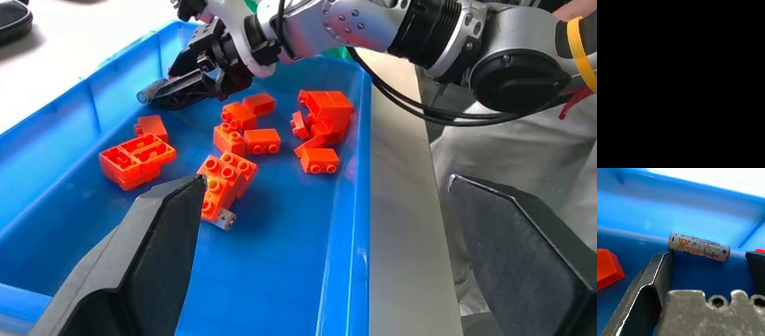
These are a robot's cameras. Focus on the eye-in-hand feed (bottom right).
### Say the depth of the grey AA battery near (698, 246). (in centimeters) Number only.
10.0

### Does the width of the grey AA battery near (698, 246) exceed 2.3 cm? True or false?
False

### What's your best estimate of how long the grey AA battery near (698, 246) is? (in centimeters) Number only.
4.6

